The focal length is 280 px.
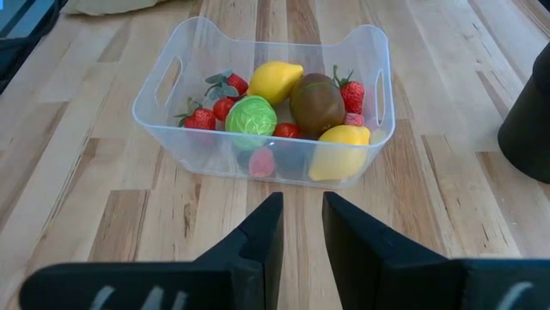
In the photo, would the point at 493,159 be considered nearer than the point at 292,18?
Yes

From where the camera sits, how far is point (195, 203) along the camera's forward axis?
0.257 metres

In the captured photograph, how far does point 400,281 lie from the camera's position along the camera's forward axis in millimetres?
51

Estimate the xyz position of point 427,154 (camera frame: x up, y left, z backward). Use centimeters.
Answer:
(0.2, -14.6, -27.5)

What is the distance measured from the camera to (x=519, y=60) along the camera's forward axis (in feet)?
1.118

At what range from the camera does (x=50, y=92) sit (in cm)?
34.2

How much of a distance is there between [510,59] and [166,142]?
1.343ft

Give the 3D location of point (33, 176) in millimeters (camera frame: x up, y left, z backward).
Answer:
(-21, 247, -278)

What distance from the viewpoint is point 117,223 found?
9.80 inches

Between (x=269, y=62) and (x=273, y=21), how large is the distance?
0.143 metres

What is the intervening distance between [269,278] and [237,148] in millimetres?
162

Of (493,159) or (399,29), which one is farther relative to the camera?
(399,29)

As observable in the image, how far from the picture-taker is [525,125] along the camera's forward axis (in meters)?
0.242

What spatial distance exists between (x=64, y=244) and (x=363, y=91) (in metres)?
0.310

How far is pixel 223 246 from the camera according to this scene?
0.065 metres

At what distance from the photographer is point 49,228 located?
0.248 m

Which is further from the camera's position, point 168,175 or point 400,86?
point 400,86

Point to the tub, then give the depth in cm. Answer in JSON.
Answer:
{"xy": [267, 98], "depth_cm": 28.8}
